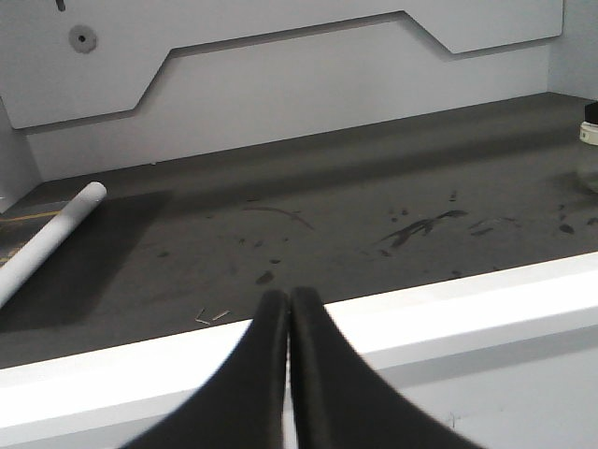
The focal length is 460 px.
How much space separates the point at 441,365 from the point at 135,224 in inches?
19.95

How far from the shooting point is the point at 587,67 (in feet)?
3.31

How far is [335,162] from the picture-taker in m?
0.86

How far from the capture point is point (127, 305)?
498 millimetres

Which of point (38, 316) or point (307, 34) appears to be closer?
point (38, 316)

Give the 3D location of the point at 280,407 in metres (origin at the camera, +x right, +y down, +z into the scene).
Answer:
(-0.001, 0.031, 0.070)

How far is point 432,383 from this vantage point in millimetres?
388

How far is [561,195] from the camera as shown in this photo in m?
0.58

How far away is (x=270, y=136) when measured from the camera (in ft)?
3.56

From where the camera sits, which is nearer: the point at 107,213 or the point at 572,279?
the point at 572,279

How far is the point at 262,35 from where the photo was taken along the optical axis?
0.99 metres

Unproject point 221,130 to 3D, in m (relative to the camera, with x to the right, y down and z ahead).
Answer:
(-0.155, -0.173, 1.067)

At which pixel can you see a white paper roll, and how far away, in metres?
(51,238), 0.637 metres

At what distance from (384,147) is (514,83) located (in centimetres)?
44.8

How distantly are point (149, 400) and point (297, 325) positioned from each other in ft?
0.99

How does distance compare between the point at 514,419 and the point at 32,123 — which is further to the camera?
the point at 32,123

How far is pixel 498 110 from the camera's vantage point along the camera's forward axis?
1031mm

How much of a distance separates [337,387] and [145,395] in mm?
322
